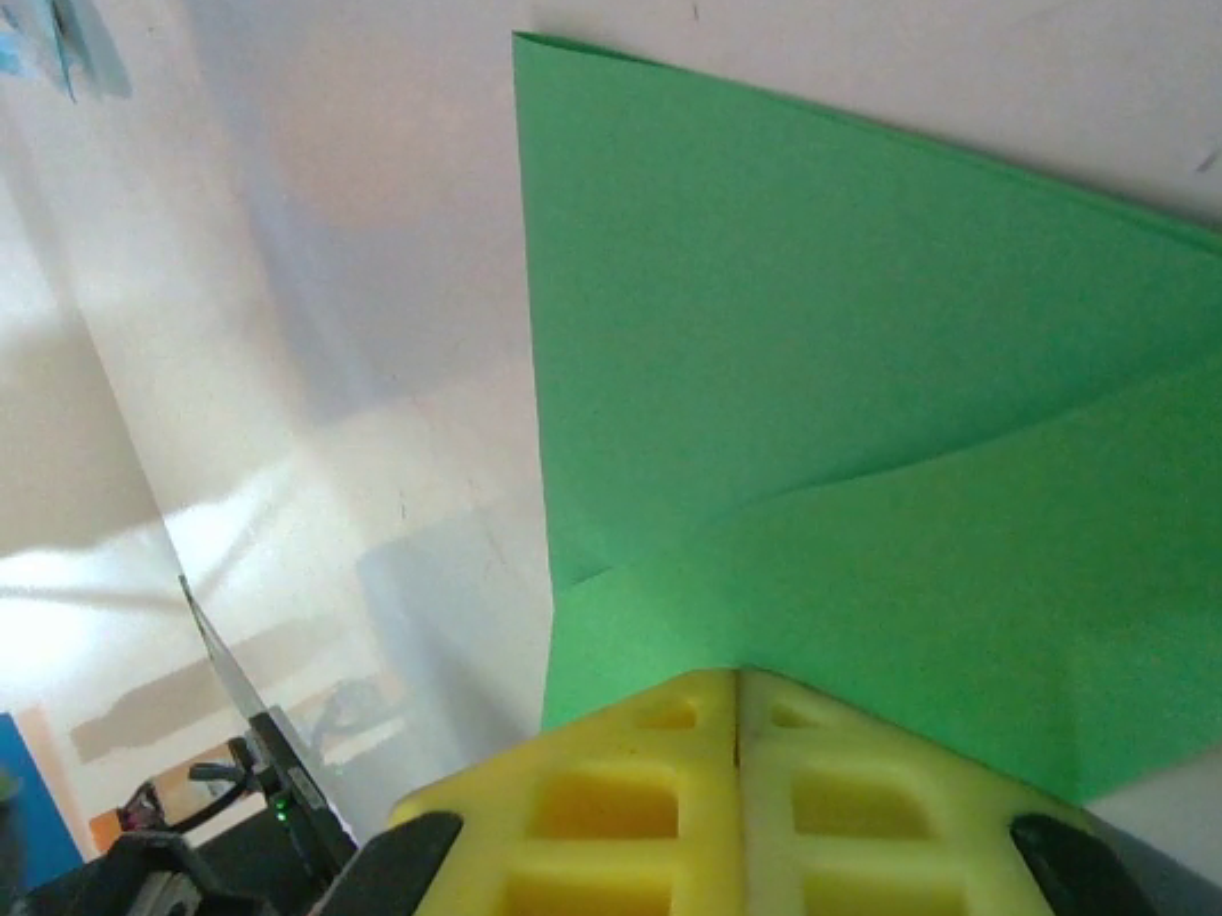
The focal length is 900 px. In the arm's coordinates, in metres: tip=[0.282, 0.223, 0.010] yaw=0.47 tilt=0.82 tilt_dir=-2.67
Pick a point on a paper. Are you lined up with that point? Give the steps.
Paper: pixel (793, 295)
Where the gripper would land if lowered straight down: (755, 702)
Gap right in the picture ≈ 0.005 m
Gap up in the picture ≈ 0.047 m
Picture right, in the arm's axes = (cos(yaw), sin(yaw)) = (cos(0.47), sin(0.47)) = (0.892, 0.453)
Picture up, in the arm's axes = (-sin(yaw), cos(yaw)) = (-0.453, 0.892)
Move = gap right × picture right + gap up × picture up = 0.005 × (0.892, 0.453) + 0.047 × (-0.453, 0.892) = (-0.017, 0.044) m
New position = tip + move = (0.282, 0.223) + (-0.017, 0.044) = (0.265, 0.267) m
Distance to move = √((-0.017)² + 0.044²) = 0.047 m
Lined up (within 0.02 m)? 0.047 ≥ 0.02, so no
